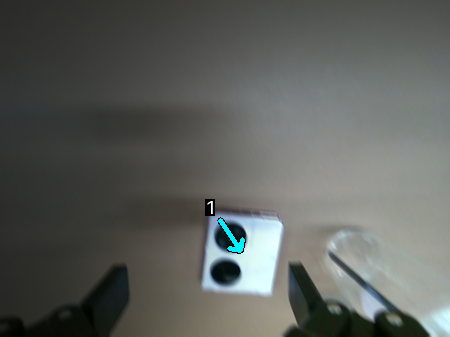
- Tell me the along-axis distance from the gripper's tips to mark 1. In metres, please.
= 0.107
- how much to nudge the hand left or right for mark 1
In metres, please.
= 0.026 to the right
